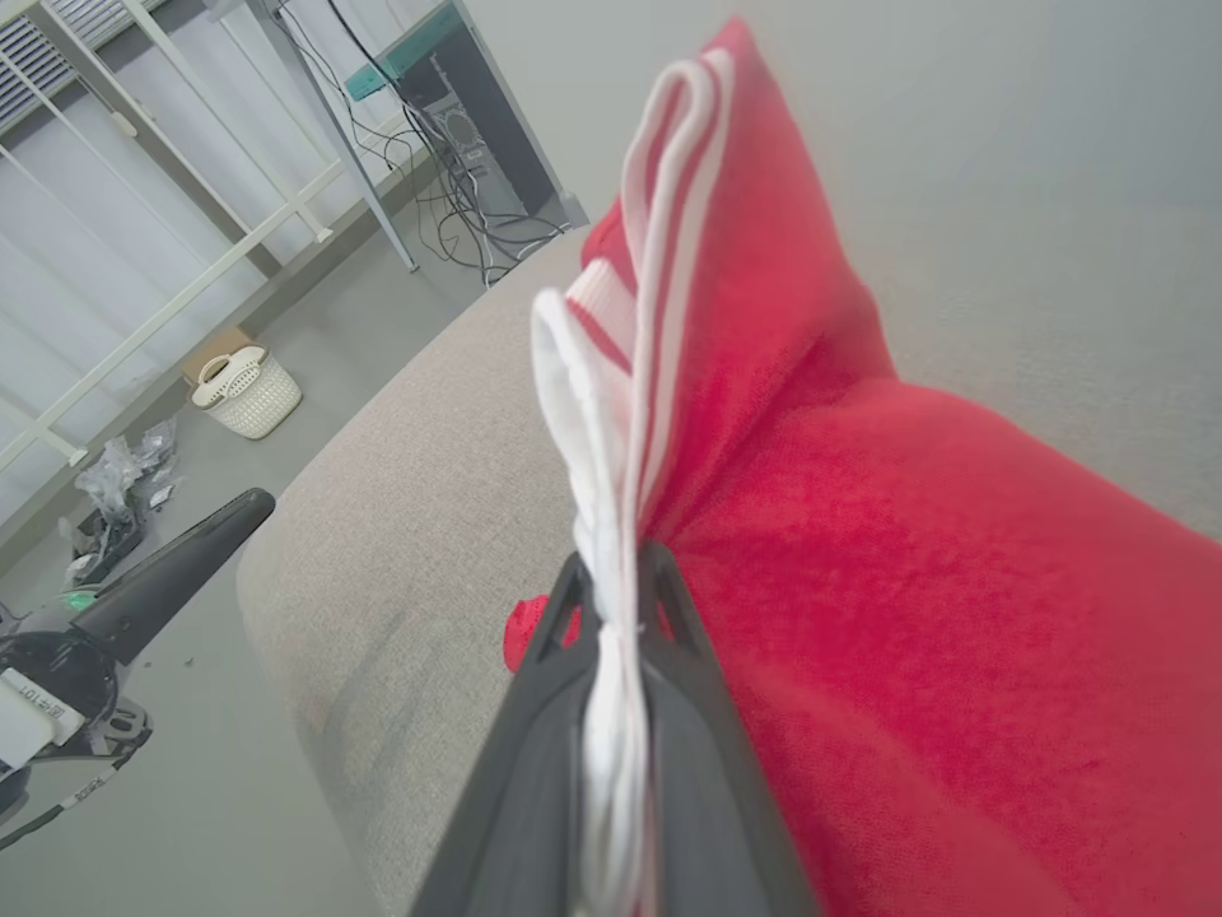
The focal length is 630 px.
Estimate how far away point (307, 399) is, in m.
1.419
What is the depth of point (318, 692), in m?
0.373
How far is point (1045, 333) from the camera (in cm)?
27.4
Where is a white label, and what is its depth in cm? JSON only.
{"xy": [64, 717], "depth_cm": 22.6}
